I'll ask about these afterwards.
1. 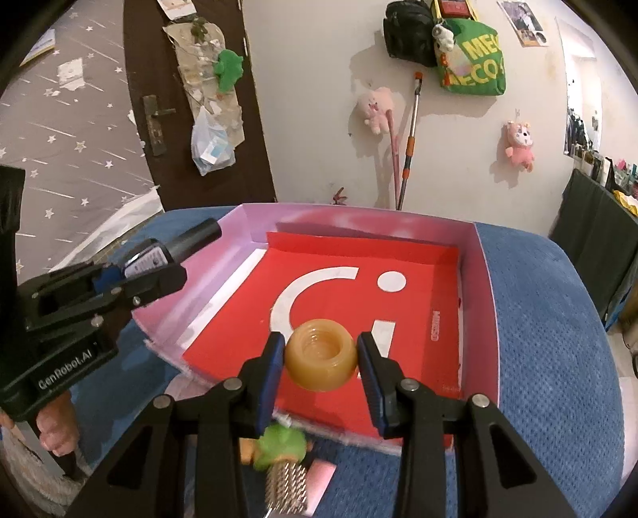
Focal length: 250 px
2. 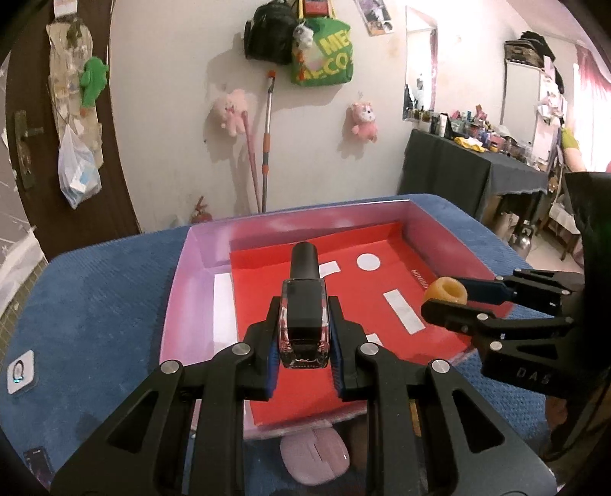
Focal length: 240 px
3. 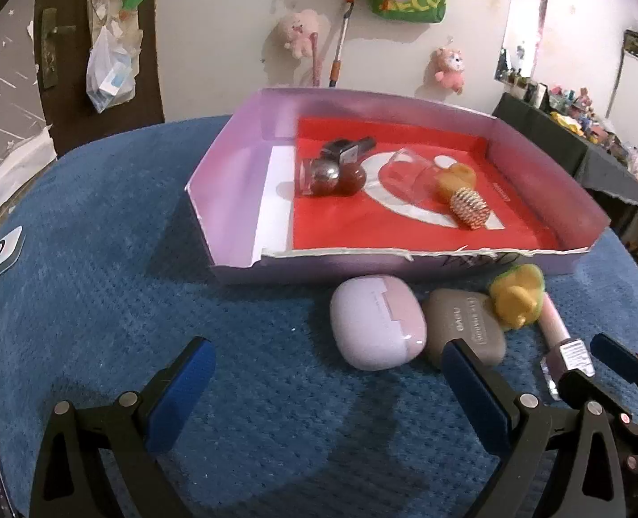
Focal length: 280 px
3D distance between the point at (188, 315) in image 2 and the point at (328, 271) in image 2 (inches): 7.1
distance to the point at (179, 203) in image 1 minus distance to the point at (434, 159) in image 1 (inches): -8.0
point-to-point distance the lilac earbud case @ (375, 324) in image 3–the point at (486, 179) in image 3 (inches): 10.6
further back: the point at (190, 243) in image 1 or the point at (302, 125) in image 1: point at (302, 125) in image 1
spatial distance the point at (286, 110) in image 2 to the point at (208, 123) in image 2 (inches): 16.9
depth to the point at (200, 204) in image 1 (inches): 38.3
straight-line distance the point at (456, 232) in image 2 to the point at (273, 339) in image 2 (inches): 17.0
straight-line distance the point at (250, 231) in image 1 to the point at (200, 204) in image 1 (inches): 30.8
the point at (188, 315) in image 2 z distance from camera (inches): 8.2
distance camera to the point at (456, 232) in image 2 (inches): 15.1
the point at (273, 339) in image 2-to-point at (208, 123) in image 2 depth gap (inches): 38.6
